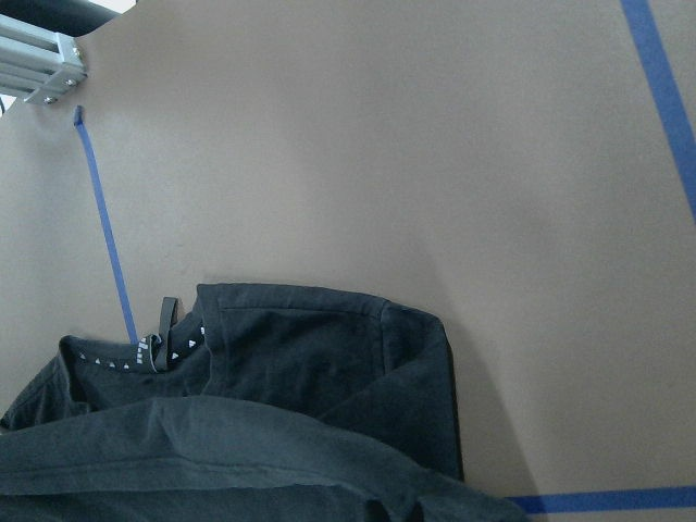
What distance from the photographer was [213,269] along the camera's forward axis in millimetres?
370

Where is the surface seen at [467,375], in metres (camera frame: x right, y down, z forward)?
(0.066, 0.065, 0.282)

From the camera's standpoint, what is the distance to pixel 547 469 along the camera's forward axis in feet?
0.866

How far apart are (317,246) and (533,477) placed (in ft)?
0.596

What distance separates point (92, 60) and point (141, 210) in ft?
0.448

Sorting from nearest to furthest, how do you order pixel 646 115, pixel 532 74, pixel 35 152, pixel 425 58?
pixel 646 115 → pixel 532 74 → pixel 425 58 → pixel 35 152

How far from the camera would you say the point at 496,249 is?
0.271 m

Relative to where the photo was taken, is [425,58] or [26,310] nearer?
[425,58]

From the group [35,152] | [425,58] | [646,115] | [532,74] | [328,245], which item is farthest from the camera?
[35,152]

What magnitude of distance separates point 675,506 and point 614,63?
21.2 cm

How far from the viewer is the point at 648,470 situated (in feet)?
0.791

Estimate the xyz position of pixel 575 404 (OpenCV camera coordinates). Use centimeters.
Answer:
(11.5, 7.4, 25.5)

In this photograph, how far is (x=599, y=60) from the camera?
9.53 inches

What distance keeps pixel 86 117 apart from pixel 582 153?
0.394m

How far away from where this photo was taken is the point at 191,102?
0.372 m

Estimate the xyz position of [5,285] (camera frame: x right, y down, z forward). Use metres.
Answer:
(-0.350, 0.027, 0.511)

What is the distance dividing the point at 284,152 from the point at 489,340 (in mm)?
176

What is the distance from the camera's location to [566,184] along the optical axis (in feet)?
0.828

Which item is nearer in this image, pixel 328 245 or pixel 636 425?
pixel 636 425

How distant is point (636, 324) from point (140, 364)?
0.354m

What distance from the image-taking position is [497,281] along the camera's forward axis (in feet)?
0.890

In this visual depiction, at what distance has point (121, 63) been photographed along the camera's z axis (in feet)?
1.333

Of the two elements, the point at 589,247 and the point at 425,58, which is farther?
the point at 425,58
